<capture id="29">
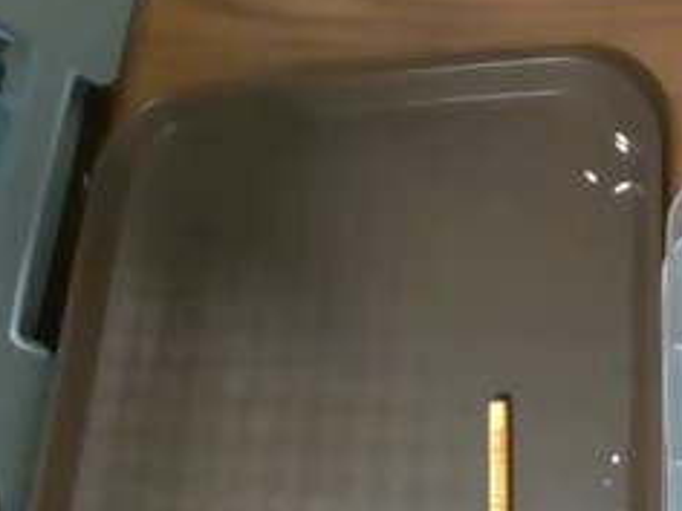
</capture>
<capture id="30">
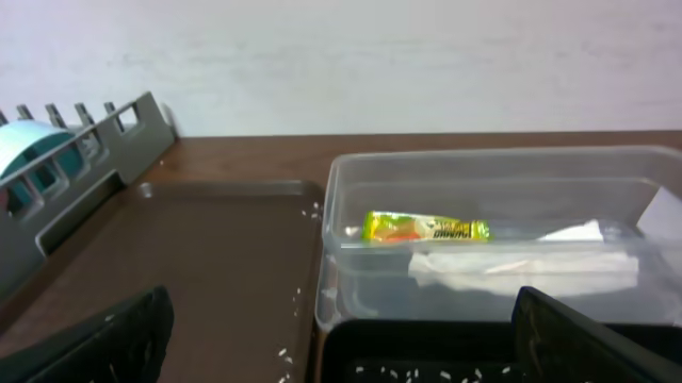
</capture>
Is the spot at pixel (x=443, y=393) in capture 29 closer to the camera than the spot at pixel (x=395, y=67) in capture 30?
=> yes
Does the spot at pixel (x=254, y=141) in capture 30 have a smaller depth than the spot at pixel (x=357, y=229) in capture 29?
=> no
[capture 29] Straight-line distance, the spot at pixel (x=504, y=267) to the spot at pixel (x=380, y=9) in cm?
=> 15.8 cm
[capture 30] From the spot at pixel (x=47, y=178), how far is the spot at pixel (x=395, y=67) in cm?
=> 48.9 cm
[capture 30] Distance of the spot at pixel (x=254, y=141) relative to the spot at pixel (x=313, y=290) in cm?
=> 35.6 cm
